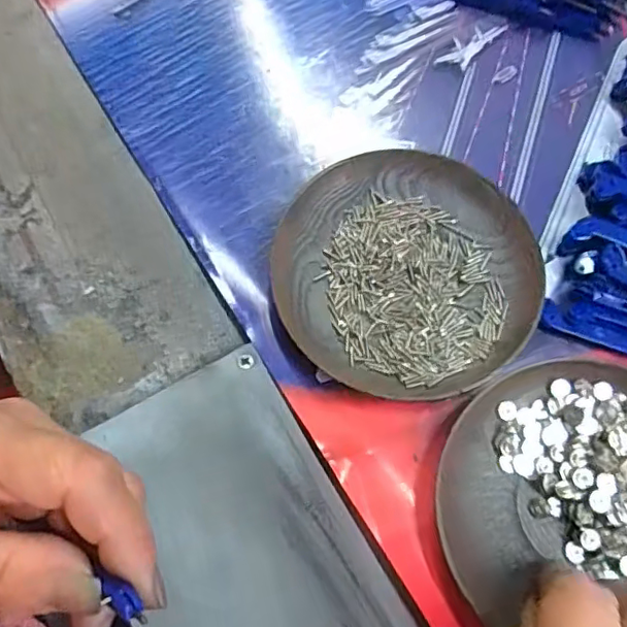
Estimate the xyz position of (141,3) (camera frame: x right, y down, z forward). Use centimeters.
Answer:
(-9.8, -17.6, 34.1)

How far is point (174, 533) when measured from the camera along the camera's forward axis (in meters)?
0.241

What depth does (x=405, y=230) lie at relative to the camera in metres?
0.279

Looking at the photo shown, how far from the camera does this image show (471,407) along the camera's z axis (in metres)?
0.245

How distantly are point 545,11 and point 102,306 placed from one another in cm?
27.3

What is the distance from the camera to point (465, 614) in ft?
0.724

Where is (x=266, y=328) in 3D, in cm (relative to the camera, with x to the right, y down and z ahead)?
(-2.1, 0.7, 27.1)

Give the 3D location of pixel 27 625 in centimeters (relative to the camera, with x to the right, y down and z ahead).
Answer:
(-14.5, 15.8, 30.4)

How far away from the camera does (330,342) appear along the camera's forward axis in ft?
0.865

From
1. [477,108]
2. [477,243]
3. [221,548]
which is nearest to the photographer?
[221,548]

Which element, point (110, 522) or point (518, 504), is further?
point (518, 504)

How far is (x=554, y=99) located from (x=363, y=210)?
0.123 meters

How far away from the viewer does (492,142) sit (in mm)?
304

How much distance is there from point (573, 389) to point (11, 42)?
1.128 feet

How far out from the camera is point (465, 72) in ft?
1.057

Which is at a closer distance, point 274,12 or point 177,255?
point 177,255

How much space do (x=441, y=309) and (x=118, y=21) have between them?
0.795 feet

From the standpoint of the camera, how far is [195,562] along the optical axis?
23.7 centimetres

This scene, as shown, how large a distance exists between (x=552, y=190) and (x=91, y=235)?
0.227m

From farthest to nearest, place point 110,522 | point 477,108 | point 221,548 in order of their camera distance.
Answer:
1. point 477,108
2. point 221,548
3. point 110,522

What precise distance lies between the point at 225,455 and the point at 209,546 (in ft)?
0.117

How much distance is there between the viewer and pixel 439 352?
10.12 inches

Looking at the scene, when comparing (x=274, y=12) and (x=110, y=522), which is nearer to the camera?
(x=110, y=522)
